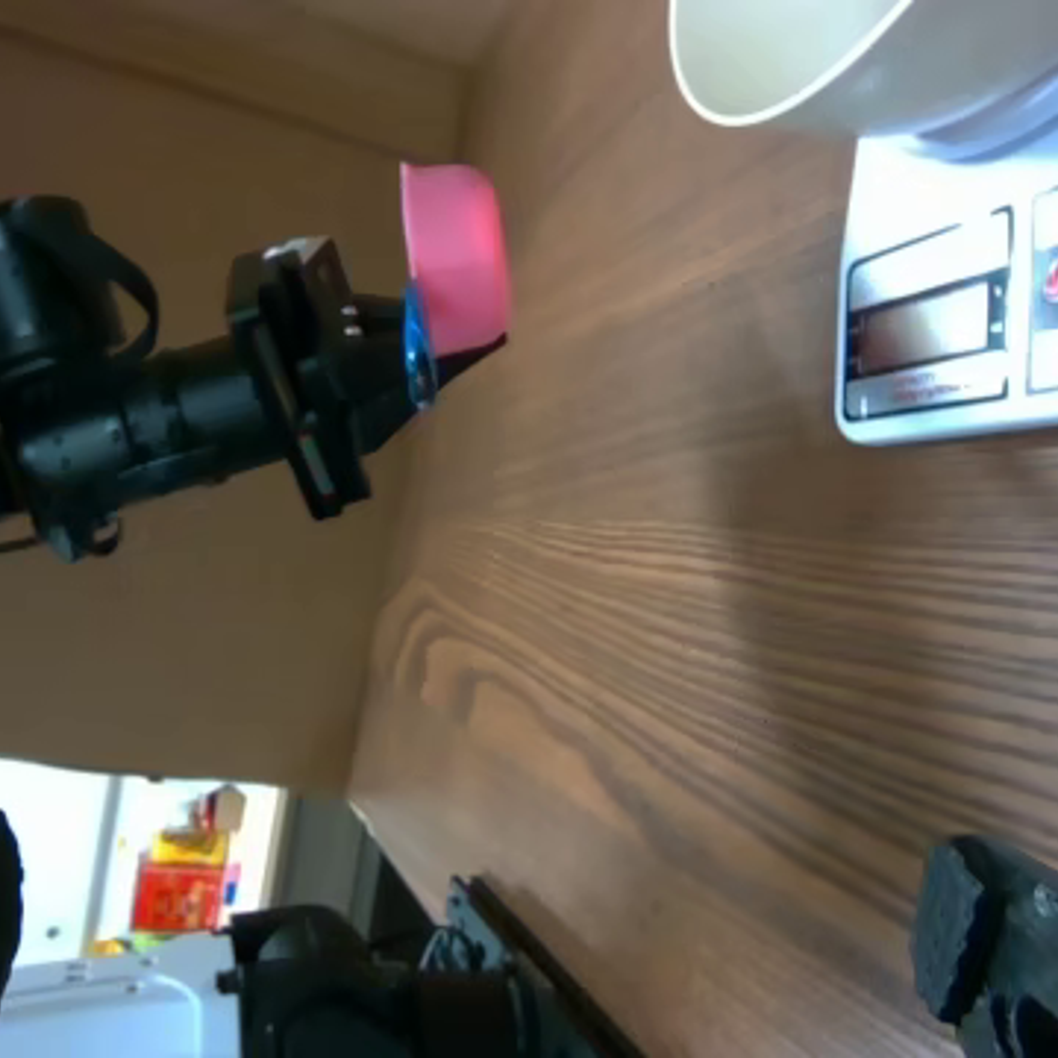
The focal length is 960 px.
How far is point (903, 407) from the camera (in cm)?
30.0
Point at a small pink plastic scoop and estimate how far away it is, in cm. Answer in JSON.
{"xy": [451, 207], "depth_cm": 34.6}
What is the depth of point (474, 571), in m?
0.720
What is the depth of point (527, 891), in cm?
54.7
